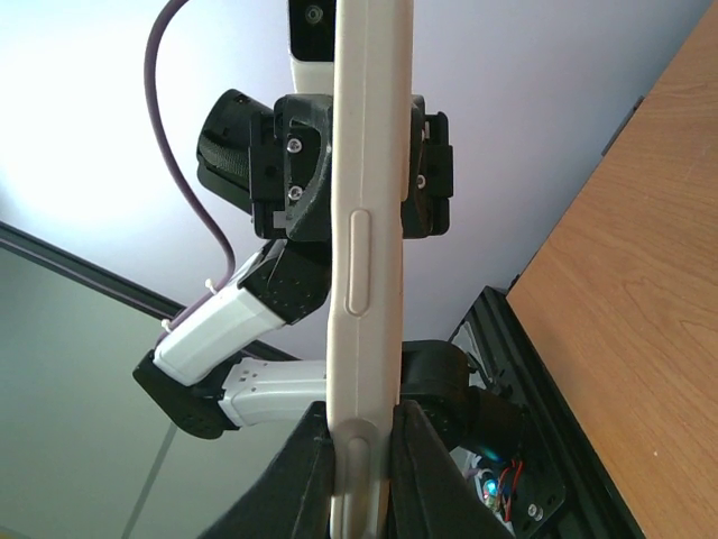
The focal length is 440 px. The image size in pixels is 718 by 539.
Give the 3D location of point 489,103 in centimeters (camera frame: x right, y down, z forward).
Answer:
(18.7, -23.3, 62.2)

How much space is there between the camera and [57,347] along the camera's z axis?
2.892 ft

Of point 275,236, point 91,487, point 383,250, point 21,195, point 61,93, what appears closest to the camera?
point 383,250

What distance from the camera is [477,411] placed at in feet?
1.37

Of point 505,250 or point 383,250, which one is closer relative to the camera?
point 383,250

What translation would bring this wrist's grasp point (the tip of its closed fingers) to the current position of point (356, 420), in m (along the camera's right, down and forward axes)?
(-0.002, -0.005, -0.016)

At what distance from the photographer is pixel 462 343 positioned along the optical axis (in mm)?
694

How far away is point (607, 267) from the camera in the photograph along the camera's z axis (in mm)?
448

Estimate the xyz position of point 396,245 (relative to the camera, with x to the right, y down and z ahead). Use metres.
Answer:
(0.007, -0.004, 0.078)

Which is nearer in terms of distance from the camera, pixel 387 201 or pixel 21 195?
pixel 387 201

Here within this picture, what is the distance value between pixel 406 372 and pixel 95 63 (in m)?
0.61

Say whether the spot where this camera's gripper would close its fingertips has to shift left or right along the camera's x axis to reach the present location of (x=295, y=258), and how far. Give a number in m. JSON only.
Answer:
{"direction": "left", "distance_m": 0.047}

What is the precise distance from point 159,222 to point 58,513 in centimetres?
86.9

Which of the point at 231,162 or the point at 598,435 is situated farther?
the point at 598,435

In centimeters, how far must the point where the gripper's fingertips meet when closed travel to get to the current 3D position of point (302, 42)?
19.0

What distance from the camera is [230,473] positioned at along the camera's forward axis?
976 millimetres

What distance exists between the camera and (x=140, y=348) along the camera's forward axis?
0.86m

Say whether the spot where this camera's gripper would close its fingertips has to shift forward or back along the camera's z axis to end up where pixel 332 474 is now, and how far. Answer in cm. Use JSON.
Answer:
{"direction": "back", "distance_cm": 1.9}

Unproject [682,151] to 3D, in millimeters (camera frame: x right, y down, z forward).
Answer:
(314, -113, 421)

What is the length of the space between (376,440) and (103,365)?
3.223 ft

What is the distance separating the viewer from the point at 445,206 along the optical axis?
0.23 metres

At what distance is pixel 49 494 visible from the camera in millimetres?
1045

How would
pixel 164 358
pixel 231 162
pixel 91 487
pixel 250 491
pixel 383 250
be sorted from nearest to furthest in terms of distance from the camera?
pixel 250 491, pixel 383 250, pixel 231 162, pixel 164 358, pixel 91 487

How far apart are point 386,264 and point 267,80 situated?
60.7 centimetres

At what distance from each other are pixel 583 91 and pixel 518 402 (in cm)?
43.7

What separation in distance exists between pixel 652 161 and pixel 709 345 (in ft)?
0.78

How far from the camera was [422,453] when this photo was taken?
0.221ft
